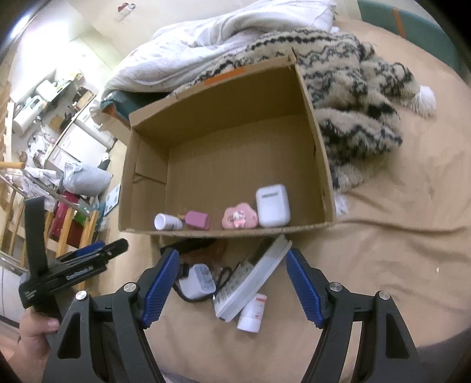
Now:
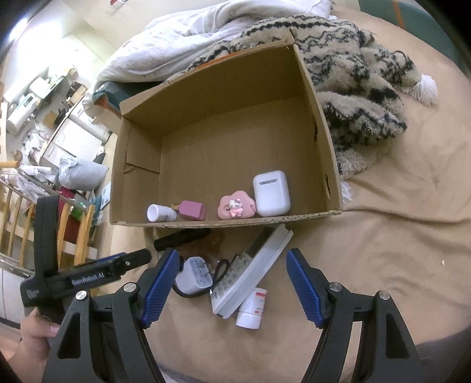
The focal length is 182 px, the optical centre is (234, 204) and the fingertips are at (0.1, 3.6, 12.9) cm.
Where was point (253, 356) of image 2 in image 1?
[254, 358]
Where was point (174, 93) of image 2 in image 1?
[183, 108]
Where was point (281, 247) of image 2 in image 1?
[281, 256]
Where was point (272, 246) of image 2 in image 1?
[273, 254]
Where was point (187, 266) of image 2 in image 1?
[192, 272]
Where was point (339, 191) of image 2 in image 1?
[333, 205]
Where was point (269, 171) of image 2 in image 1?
[271, 184]
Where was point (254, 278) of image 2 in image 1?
[255, 284]
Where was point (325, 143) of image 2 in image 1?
[322, 159]
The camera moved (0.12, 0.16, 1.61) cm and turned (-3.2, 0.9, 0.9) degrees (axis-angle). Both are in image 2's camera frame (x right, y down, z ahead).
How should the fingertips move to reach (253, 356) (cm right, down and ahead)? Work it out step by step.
In image 1: (254, 358)
Lens distortion: too large to triangulate
Depth by eye ~ 16.1 cm
Right of the camera ~ 2.4 cm
Down from the camera ~ 18.4 cm
From the fingertips = (right, down, depth) - fingertips = (2.4, 18.4, 16.1) - (0.1, 3.6, 12.9) = (2.3, 14.8, 3.2) cm
Would the fingertips close on that exact spot? no
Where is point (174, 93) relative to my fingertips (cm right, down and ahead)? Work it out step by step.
In image 1: (183, 108)
Lens distortion: too large to triangulate
Depth by eye ~ 21.3 cm
Right of the camera ~ -8.5 cm
Down from the camera ~ -15.8 cm
From the fingertips = (right, down, depth) - fingertips = (-8.5, -15.8, 21.3) - (0.1, 3.6, 12.9) = (-8.6, -19.4, 8.4) cm
Would the fingertips close on that exact spot? no
